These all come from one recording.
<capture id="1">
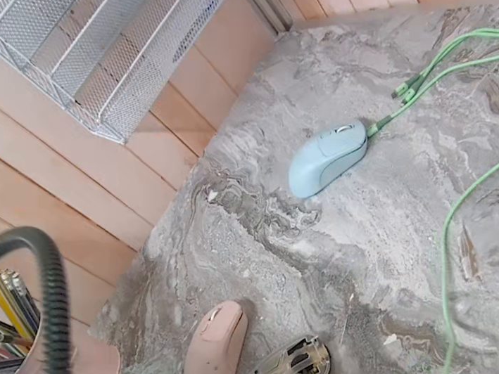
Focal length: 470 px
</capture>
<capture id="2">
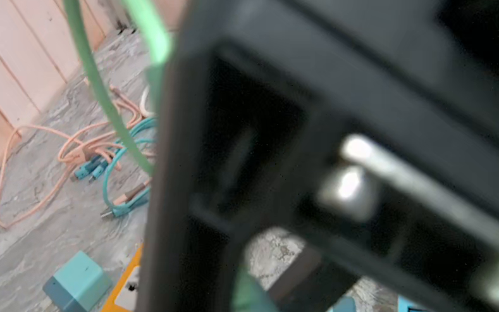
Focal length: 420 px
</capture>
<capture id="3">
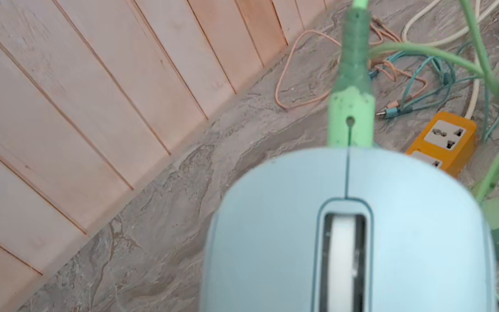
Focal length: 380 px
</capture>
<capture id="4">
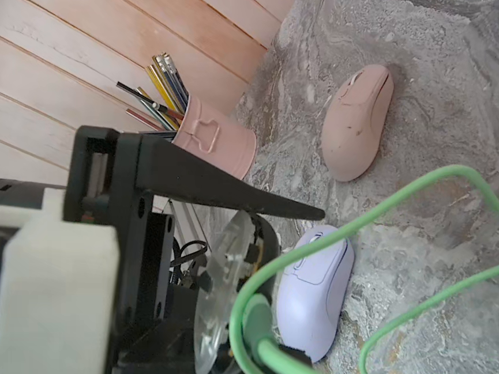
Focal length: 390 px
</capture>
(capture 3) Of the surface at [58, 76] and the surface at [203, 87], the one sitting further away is the surface at [203, 87].
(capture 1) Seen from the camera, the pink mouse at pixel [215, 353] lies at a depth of 47.0 cm.
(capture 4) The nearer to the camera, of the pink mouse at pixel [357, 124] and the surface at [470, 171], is the surface at [470, 171].
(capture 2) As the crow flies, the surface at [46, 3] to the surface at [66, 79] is 10.7 cm.
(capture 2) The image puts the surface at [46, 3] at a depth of 62.7 cm.
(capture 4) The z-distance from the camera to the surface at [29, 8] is 55.2 cm.
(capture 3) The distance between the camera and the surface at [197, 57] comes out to 58.5 cm.
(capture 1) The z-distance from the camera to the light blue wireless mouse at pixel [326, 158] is 53.0 cm.
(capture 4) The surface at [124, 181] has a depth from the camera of 13.4 cm.
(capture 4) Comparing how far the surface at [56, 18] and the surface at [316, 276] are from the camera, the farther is the surface at [56, 18].
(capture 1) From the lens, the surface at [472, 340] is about 33.1 cm away.
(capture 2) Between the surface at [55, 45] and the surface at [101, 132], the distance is 21.7 cm.
